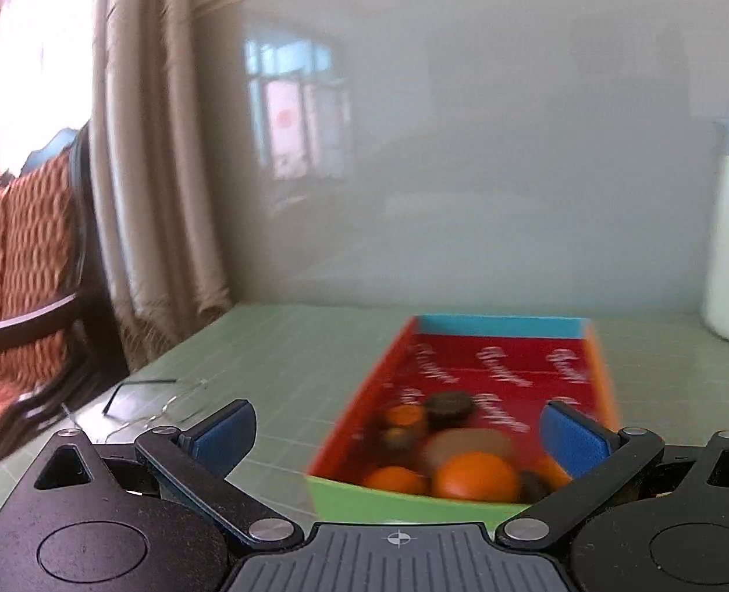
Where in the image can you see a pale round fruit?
(466, 445)

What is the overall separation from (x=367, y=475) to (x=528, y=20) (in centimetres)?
55.0

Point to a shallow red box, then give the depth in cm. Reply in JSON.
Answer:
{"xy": [516, 363], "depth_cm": 39.9}

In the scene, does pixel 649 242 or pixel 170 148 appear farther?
pixel 170 148

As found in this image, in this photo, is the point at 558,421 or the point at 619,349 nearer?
the point at 558,421

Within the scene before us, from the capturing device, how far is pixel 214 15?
62.4cm

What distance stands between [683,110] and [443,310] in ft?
1.450

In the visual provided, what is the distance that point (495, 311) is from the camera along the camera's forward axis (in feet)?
1.940

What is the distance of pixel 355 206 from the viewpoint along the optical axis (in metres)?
0.631

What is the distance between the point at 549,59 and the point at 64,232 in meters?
0.884

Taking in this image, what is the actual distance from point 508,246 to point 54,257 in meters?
0.848

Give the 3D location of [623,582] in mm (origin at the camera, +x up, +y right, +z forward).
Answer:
(-39, 34, 42)

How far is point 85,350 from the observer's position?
71.4cm

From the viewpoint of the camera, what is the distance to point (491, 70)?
0.493 m

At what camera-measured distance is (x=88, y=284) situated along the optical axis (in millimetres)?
708

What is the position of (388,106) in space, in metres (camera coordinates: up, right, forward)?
(0.264, 0.030, 0.564)

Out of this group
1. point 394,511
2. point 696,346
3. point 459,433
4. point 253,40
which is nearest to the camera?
point 394,511

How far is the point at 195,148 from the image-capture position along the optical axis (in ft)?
2.123

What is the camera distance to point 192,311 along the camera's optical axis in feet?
2.376
